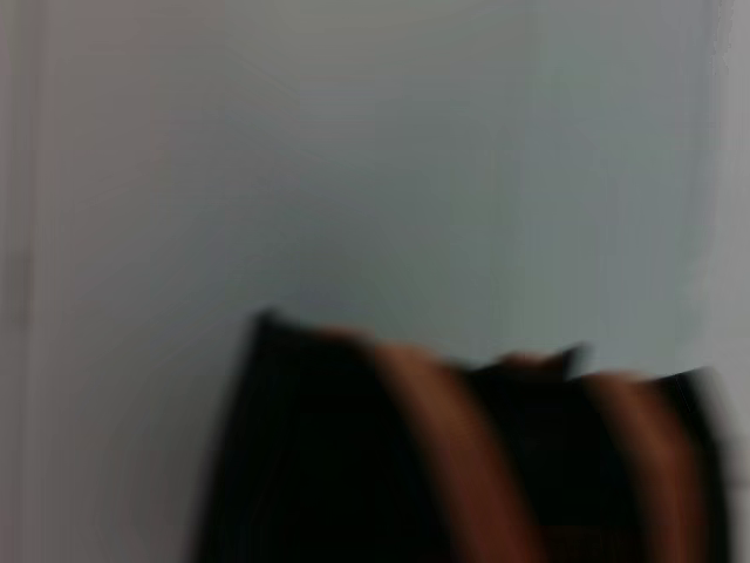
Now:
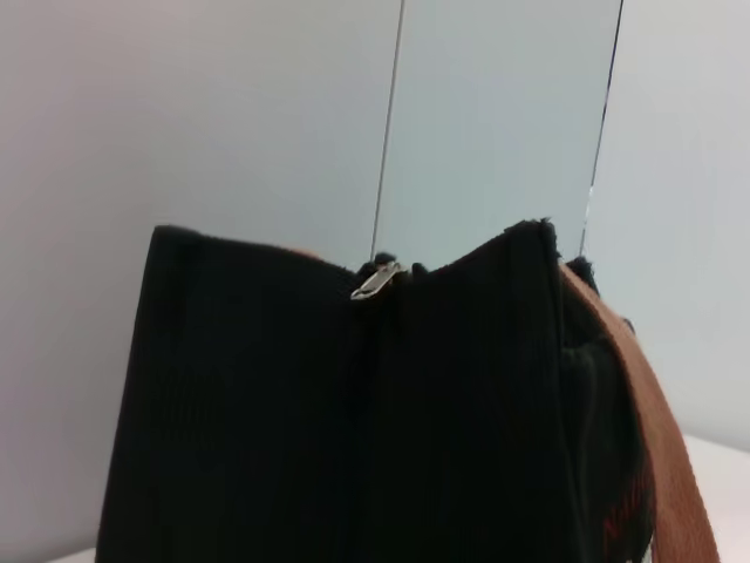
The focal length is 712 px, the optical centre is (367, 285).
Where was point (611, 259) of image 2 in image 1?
[712, 338]
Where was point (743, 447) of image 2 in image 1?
out of view
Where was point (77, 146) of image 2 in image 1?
[272, 249]
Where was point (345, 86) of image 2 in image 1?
[467, 192]
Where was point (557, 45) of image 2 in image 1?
[654, 143]
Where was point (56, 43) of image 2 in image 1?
[263, 177]
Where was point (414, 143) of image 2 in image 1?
[524, 236]
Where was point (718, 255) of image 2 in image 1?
out of view
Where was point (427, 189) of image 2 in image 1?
[535, 274]
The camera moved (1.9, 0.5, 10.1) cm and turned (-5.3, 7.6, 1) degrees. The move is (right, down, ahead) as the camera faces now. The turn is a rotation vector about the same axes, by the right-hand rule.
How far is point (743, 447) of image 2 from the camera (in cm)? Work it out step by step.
In image 1: out of view, so can't triangulate
Estimated depth ≈ 80.6 cm
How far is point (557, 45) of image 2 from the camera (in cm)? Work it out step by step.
In image 1: (654, 143)
Lens distortion: small
With the camera's turn undone = (654, 143) rotated by (5.3, -7.6, -1) degrees = (551, 77)
Parallax in y = 77 − 45 = 32 px
Pixels from centre = 77 − 285 = -208 px
Depth = (focal length × move down − pixels from centre × move ahead) / parallax = (712 × 0.5 − (-208) × 10.1) / 32 = (356 − (-2100.8)) / 32 = 2456.8 / 32 = 76.8 cm
